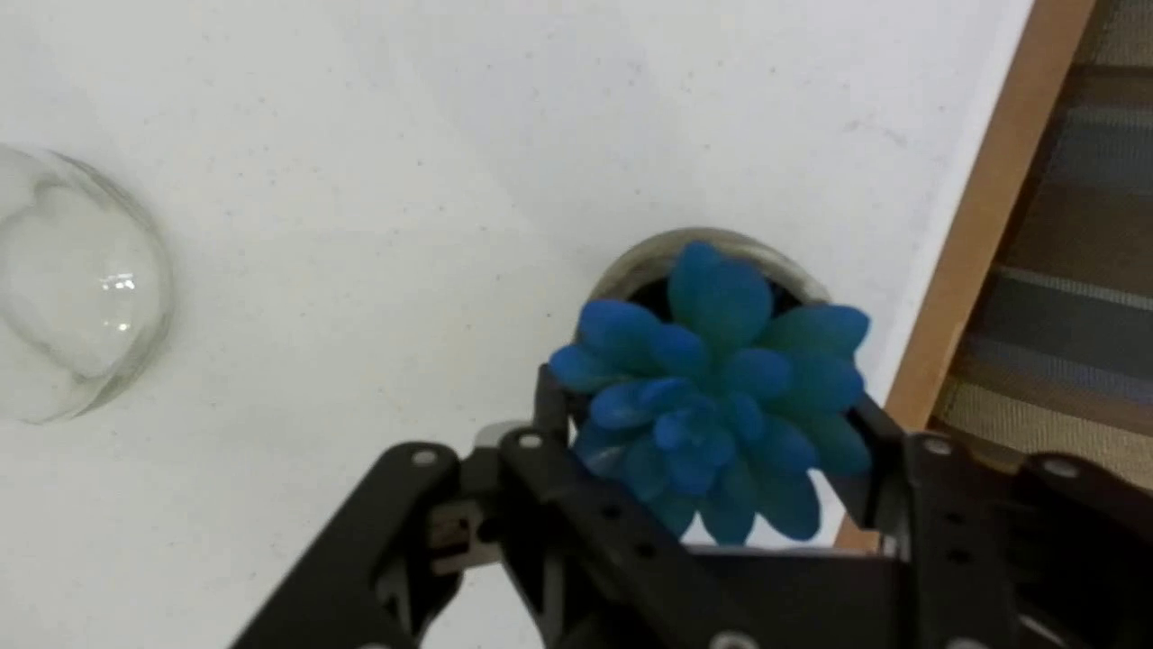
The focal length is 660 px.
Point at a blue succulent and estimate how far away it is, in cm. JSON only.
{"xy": [726, 386], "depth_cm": 12.6}
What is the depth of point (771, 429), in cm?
12.6
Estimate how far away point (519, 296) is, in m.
0.20
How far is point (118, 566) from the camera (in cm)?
24.7
